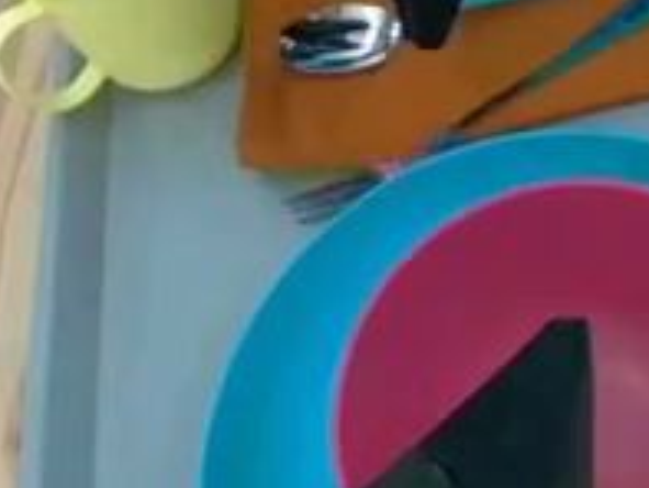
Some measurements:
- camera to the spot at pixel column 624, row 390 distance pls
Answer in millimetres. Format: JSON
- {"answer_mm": 374}
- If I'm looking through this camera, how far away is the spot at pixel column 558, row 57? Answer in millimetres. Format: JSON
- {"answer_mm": 475}
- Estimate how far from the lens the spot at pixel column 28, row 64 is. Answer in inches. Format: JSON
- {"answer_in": 24.0}
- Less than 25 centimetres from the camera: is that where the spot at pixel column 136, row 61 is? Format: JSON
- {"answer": false}
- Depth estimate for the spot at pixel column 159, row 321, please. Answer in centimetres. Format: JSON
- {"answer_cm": 50.0}
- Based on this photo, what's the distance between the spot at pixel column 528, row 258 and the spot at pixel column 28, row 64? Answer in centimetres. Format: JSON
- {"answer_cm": 34.6}
